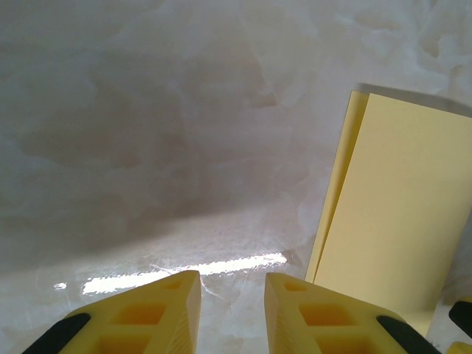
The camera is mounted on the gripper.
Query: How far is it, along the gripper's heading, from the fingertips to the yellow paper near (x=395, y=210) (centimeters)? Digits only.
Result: 5.8
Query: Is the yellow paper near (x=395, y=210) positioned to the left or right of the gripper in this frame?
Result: right
